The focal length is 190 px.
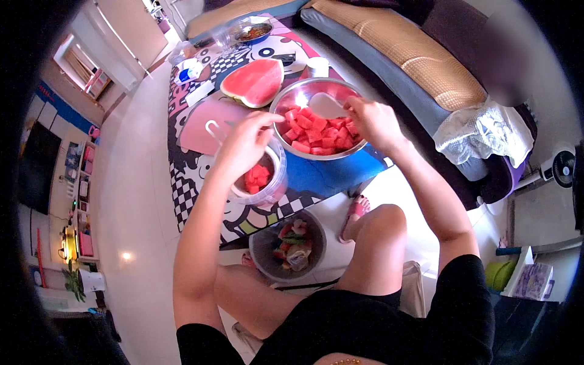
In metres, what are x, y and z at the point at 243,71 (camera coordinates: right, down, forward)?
(-0.181, -0.364, 0.485)

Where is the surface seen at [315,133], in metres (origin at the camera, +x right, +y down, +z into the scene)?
(0.033, -0.130, 0.439)

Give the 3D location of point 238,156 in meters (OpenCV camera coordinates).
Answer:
(-0.091, -0.046, 0.261)

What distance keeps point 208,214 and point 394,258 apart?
0.41m

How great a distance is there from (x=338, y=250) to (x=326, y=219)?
15.4 centimetres

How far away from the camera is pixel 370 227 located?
411mm

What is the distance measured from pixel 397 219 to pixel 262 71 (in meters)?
0.53

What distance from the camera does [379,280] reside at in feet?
1.33

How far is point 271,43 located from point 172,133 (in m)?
0.58

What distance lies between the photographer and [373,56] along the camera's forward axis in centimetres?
80.5

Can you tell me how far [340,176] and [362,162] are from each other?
0.07m

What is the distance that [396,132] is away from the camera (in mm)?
281

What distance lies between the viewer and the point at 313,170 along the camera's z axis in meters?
0.45

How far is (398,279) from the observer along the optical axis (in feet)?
1.37

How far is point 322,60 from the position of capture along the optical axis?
505 millimetres

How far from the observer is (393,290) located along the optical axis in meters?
0.42

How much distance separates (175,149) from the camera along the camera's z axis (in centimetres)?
54.4

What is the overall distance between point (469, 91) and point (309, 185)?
99.1 centimetres
